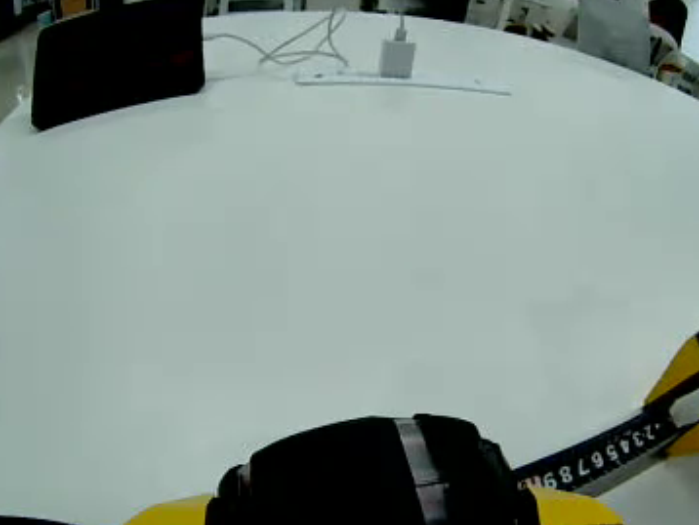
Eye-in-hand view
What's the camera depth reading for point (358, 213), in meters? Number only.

0.281

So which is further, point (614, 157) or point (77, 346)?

point (614, 157)

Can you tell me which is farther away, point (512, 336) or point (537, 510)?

point (512, 336)

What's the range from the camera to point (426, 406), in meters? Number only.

0.177

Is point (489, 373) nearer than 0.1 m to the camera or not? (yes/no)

No.

